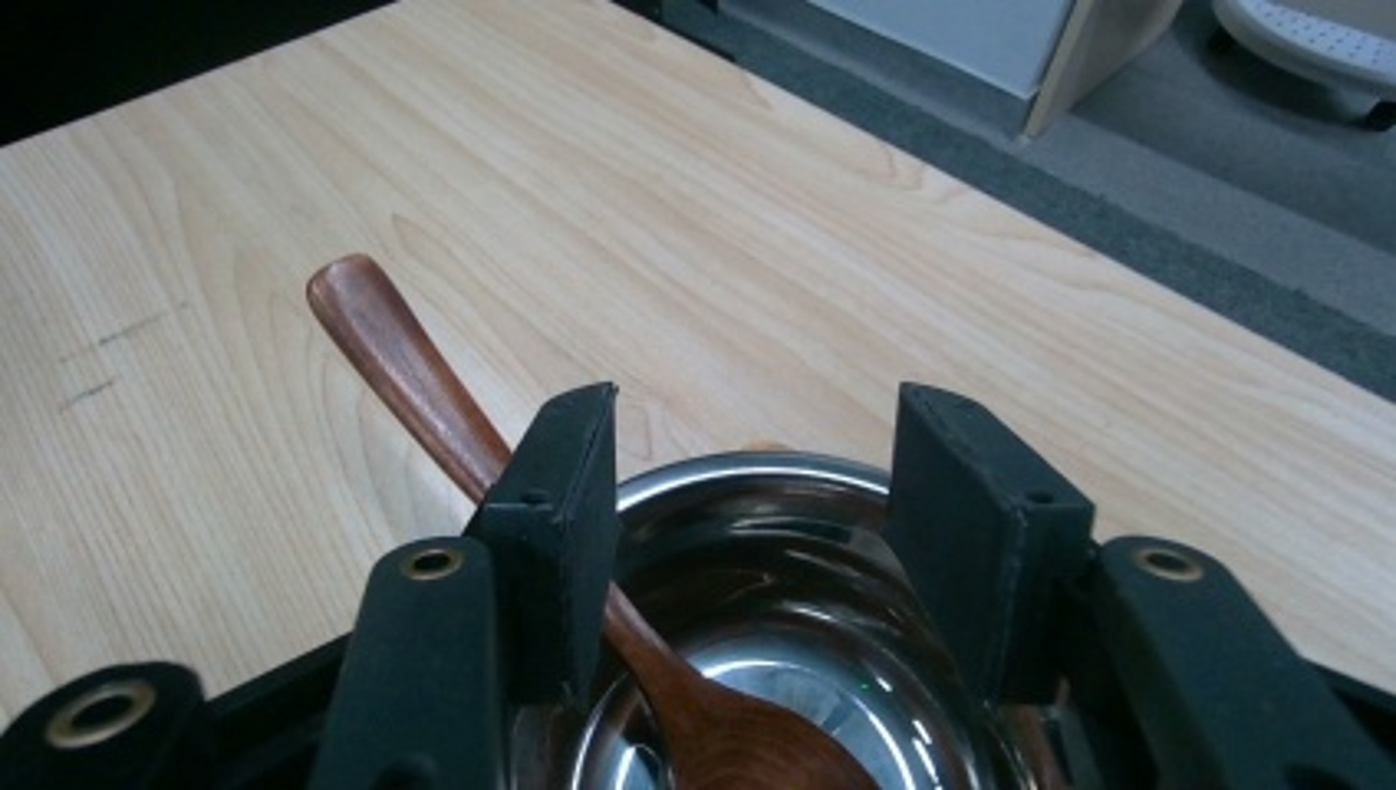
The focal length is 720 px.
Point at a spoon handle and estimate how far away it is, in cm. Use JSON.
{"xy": [409, 357], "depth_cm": 12.9}
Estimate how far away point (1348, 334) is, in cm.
104.6
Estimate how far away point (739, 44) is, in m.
1.530
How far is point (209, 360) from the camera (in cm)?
24.2
